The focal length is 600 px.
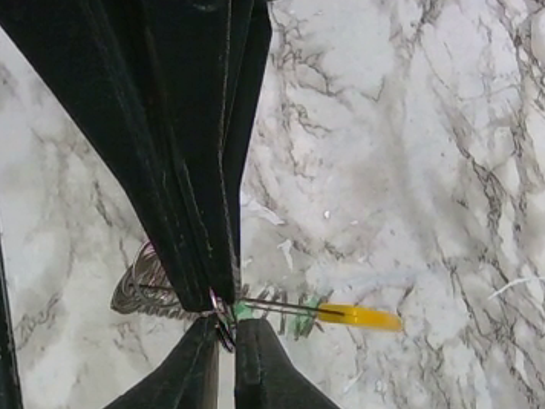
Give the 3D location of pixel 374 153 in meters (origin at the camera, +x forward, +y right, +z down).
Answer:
(0.381, 0.063, -0.031)

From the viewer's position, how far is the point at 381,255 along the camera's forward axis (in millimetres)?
368

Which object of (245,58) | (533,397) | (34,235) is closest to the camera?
(245,58)

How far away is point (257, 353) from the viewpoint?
0.112 m

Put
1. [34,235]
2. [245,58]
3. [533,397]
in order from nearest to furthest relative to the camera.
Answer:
1. [245,58]
2. [533,397]
3. [34,235]

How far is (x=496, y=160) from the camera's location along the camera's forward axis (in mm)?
379

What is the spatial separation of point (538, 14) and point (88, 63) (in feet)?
1.199

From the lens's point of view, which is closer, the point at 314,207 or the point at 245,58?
the point at 245,58

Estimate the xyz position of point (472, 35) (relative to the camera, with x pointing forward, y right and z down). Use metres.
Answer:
(0.396, 0.127, -0.107)

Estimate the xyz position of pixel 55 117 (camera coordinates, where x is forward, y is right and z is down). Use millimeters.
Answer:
(389, -140, -56)

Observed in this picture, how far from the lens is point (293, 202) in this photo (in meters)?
0.375

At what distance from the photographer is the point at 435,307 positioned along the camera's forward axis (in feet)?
1.183

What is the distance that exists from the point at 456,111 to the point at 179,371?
0.325 metres

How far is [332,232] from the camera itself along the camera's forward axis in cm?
37.1

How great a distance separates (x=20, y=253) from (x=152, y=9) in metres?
0.306

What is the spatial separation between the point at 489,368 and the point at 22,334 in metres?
0.283

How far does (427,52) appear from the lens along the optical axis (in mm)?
394

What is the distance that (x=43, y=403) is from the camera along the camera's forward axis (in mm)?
351

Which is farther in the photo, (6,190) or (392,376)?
(6,190)

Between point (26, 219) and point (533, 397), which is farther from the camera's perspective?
point (26, 219)

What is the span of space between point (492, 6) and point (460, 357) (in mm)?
224

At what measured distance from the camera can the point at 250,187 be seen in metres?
0.377

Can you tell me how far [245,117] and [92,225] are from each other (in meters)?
0.240
